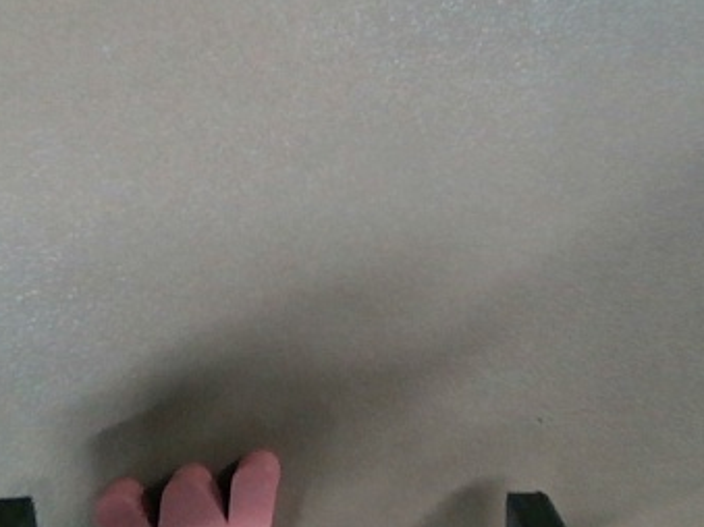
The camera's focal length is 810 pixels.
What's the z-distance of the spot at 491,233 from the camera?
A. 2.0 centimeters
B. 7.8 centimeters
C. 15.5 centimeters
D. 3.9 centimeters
C
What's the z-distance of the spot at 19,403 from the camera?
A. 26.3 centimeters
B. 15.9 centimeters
B
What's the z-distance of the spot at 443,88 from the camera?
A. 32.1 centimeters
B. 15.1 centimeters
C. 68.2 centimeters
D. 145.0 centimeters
B
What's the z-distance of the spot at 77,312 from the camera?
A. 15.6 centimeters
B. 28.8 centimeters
A
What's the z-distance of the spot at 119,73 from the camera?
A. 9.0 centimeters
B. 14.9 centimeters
B
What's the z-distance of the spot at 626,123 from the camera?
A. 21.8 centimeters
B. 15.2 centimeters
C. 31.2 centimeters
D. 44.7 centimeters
B
